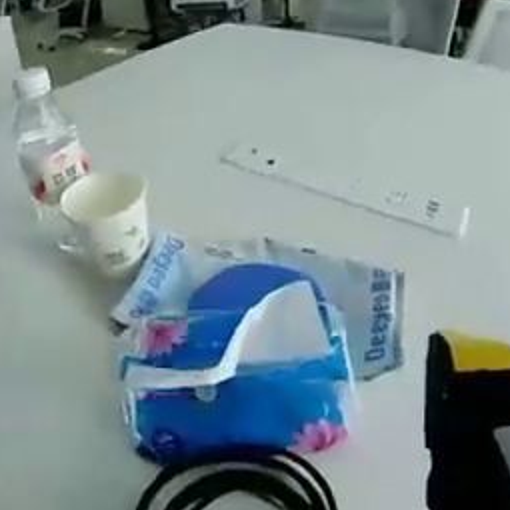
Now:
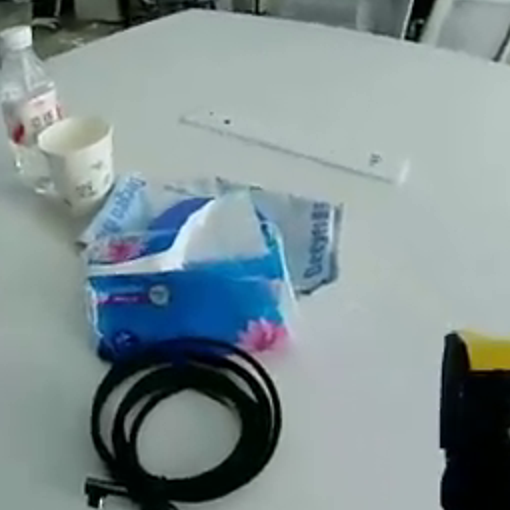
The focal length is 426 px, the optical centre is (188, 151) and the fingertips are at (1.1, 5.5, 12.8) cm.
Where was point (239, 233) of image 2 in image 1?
[297, 331]
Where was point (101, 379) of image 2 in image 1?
[143, 486]
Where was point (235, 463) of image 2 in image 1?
out of view
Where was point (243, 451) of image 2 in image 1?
out of view
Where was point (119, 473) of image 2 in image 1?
out of view
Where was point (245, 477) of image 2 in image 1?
out of view
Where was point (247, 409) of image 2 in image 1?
out of view
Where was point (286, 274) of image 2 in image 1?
[350, 370]
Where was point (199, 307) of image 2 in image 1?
[250, 408]
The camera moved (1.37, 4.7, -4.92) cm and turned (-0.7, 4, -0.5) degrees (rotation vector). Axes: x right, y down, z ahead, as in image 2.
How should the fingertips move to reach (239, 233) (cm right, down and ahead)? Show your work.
Same point in image 1: (297, 331)
Lens distortion: too large to triangulate
Depth ≈ 27.5 cm
Right of the camera = (x - centre x) × depth / focal length = (239 - 188) × 27.5 / 426 = 3.3 cm
Down from the camera = (y - centre y) × depth / focal length = (233 - 151) × 27.5 / 426 = 5.3 cm
Offset = (right, down, depth) - fingertips = (3.3, 5.3, 27.5) - (1.1, 5.5, 12.8) = (2.2, -0.2, 14.7) cm
Between the fingers? no
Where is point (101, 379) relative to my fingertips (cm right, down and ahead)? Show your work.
Same point in image 1: (143, 486)
Lens distortion: too large to triangulate
Depth ≈ 25.7 cm
Right of the camera ≈ -6.0 cm
Down from the camera ≈ 15.6 cm
Offset = (right, down, depth) - fingertips = (-6.0, 15.6, 25.7) - (1.1, 5.5, 12.8) = (-7.1, 10.1, 12.9) cm
Between the fingers? no
